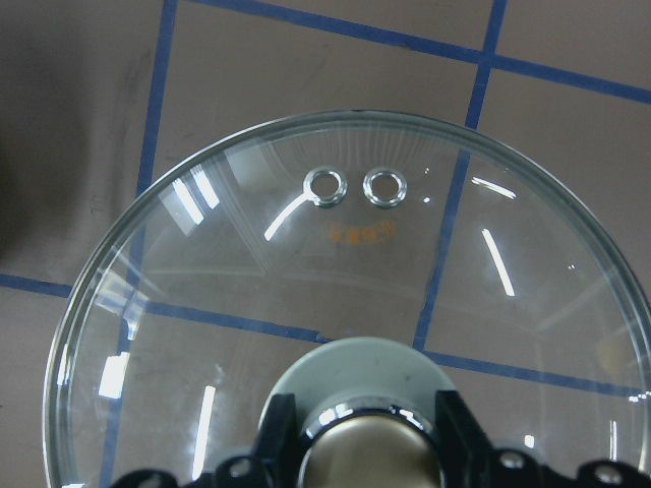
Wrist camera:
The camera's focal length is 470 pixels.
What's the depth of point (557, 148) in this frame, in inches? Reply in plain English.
The z-distance from the camera to point (557, 148) is 14.4in.
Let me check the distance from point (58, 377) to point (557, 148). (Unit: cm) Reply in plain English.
A string stretched from point (58, 377) to point (557, 148) would measure 35.9cm.
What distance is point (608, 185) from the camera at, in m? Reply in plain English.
In camera coordinates, point (608, 185) has a depth of 0.372m.
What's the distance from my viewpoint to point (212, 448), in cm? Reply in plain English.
Point (212, 448) sits 35.2cm from the camera.
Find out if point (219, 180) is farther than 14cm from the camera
yes
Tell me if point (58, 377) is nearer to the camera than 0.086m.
no
